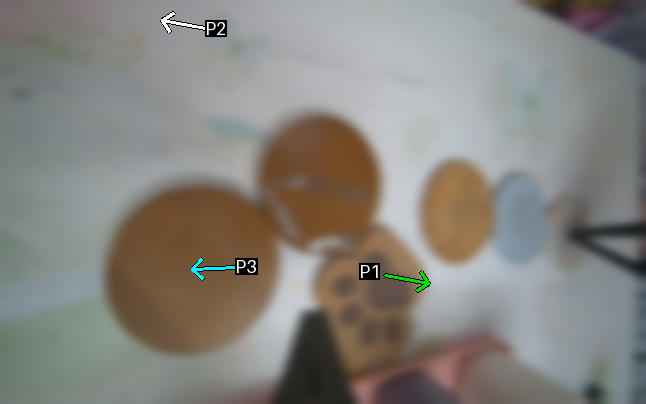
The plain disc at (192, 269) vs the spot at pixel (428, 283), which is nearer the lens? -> plain disc at (192, 269)
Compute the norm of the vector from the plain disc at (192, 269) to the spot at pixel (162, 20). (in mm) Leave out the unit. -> 164
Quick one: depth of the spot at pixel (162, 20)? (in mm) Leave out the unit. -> 159
